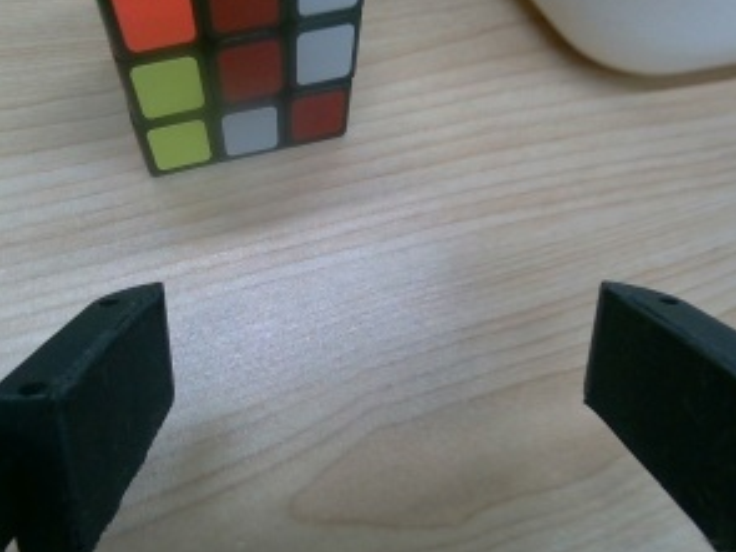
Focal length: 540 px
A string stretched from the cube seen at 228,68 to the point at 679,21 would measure 122 millimeters.
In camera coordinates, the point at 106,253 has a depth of 128 millimeters.
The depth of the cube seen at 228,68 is 120 millimeters.
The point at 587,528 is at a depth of 110 millimeters.
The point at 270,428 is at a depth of 112 millimeters.
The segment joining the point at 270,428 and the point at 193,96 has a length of 77 millimeters.
